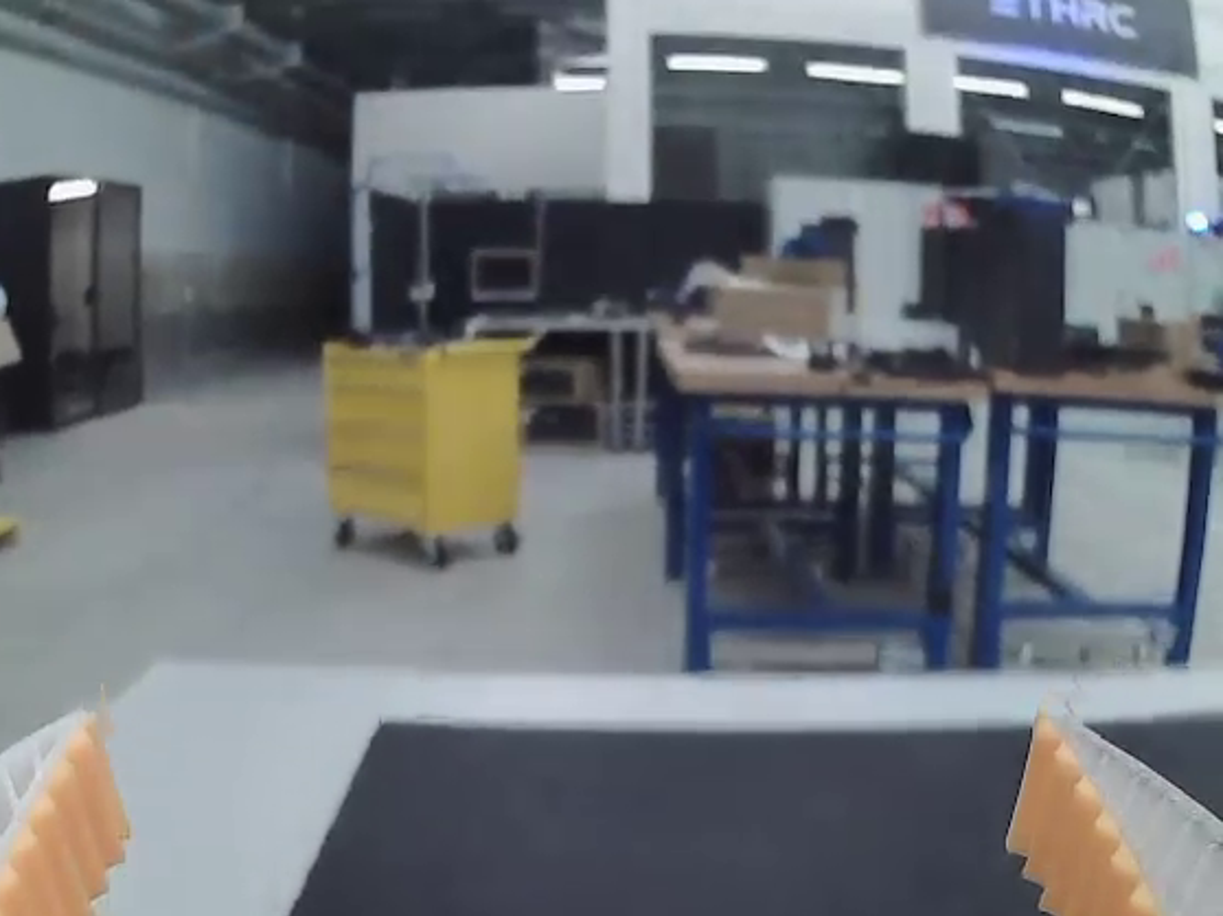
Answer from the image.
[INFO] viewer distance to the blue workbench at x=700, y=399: 317 centimeters
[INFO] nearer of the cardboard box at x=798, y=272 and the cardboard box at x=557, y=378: The cardboard box at x=798, y=272
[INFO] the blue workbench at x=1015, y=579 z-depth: 406 centimeters
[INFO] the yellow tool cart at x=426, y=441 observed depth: 465 centimeters
